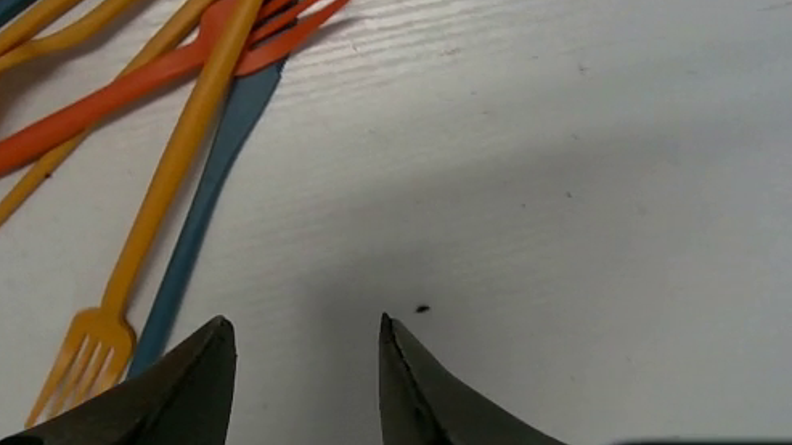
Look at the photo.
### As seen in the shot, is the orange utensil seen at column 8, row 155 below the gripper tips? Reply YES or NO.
NO

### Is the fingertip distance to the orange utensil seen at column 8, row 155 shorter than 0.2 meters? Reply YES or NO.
YES

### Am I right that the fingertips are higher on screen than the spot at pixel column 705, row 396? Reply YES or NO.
YES

